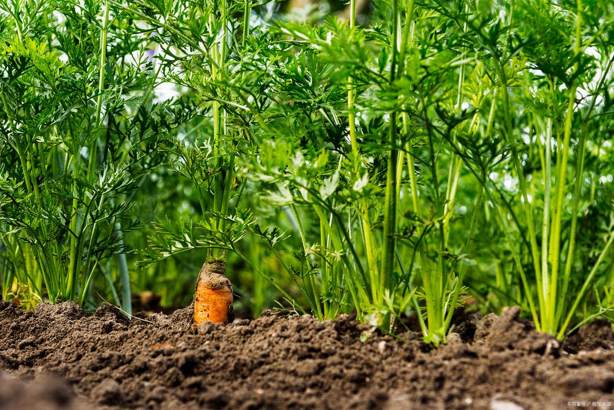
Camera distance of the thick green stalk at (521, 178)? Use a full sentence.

The depth of the thick green stalk at (521, 178) is 0.596 meters.

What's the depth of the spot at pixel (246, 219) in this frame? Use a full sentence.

The distance between the lens and the spot at pixel (246, 219) is 0.640 meters.

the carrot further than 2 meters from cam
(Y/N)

N

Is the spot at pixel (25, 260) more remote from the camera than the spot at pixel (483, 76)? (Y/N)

Y

